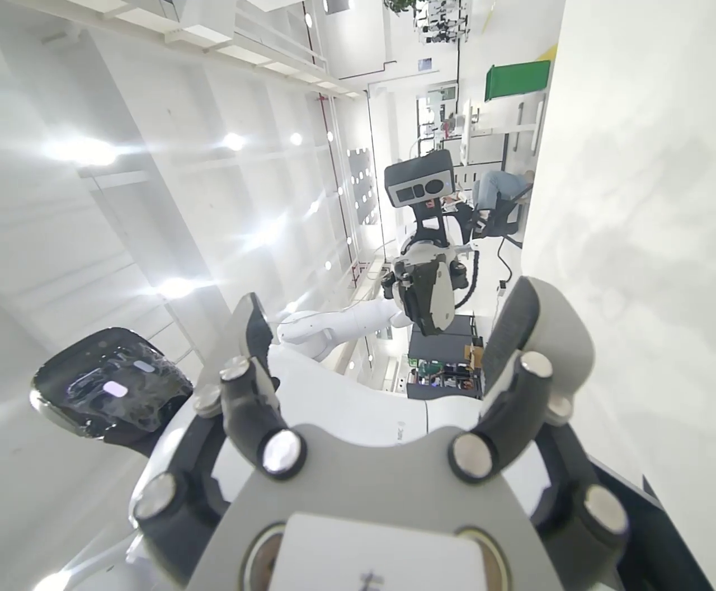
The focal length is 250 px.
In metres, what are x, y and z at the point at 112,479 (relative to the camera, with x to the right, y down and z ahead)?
(-3.115, 2.369, 2.880)

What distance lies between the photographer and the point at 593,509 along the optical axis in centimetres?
5.6

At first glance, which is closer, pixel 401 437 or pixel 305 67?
pixel 401 437

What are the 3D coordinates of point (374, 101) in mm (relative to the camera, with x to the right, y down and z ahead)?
(-124, -4169, 5930)

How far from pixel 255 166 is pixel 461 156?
149.90 inches

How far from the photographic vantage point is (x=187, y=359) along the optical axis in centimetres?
393.5

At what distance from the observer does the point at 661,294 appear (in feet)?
0.743

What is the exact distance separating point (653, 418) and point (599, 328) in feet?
0.349

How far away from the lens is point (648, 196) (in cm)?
24.4

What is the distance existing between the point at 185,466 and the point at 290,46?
22.888 ft

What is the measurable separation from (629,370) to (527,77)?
264.4cm

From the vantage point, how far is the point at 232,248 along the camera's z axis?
14.058ft

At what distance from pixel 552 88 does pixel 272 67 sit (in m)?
6.054

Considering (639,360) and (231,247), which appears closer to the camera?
(639,360)

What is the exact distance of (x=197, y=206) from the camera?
12.332 feet

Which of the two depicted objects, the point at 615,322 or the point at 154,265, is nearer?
the point at 615,322

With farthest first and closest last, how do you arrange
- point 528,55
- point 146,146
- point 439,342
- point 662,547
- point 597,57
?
point 439,342, point 146,146, point 528,55, point 662,547, point 597,57

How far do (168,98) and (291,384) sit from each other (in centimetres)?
472.7

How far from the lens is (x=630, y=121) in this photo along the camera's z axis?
0.269 meters

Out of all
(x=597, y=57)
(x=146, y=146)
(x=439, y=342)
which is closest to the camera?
(x=597, y=57)

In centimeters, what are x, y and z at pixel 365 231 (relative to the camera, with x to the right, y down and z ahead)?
(-42.8, -134.0, 758.3)

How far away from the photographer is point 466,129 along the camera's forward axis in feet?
7.854

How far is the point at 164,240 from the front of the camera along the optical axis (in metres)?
3.490
